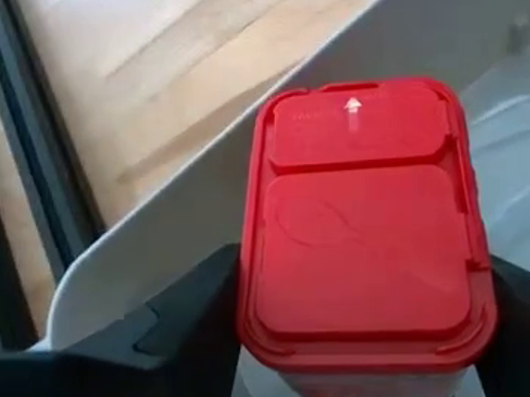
Lateral shift needed to align the end effector with the red lid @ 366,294 in centimeters? Answer in a sentence. -> Centering the tool tip on the red lid calls for a sideways translation of 0.3cm right.
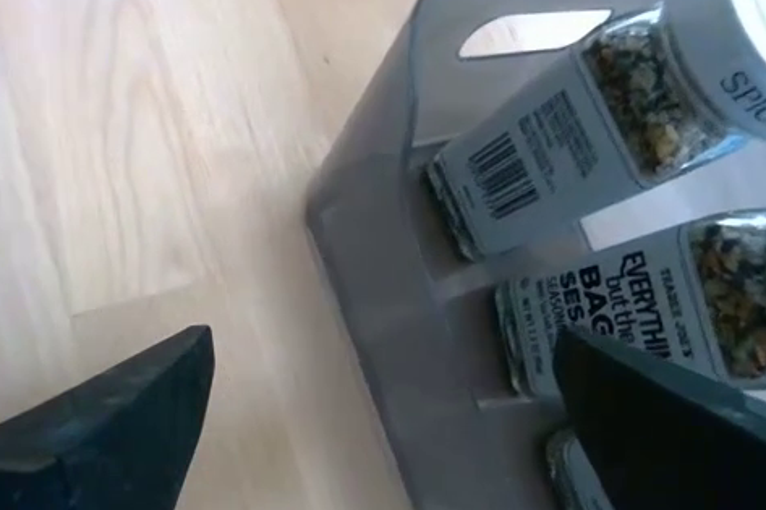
Lateral shift needed to align the end effector with the white lid @ 760,34 in centimeters? Answer in a sentence. -> Centering the tool tip on the white lid @ 760,34 calls for a sideways translation of 7.1cm right.
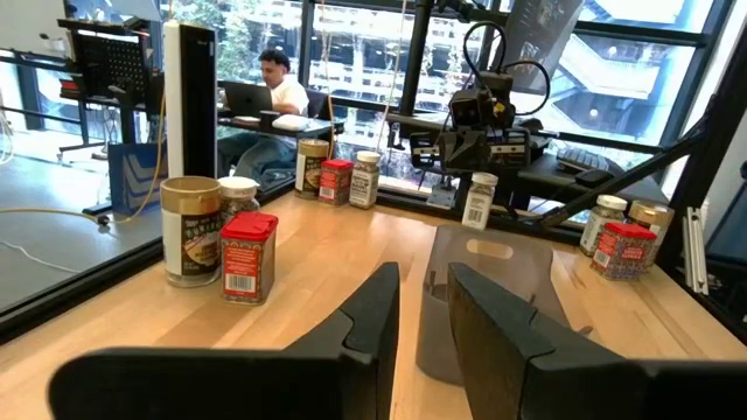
Lateral shift needed to align the end effector with the tan-brown-lidded jar @ 190,193 in centimeters? Answer in a sentence. -> Centering the tool tip on the tan-brown-lidded jar @ 190,193 calls for a sideways translation of 19.8cm left.
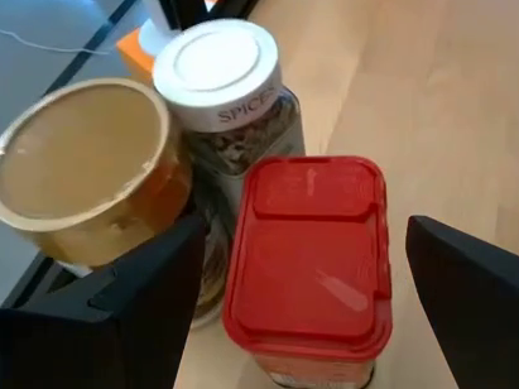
Lateral shift needed to align the end effector with the tan-brown-lidded jar in centimeters? Answer in a sentence. -> Centering the tool tip on the tan-brown-lidded jar calls for a sideways translation of 6.1cm left.
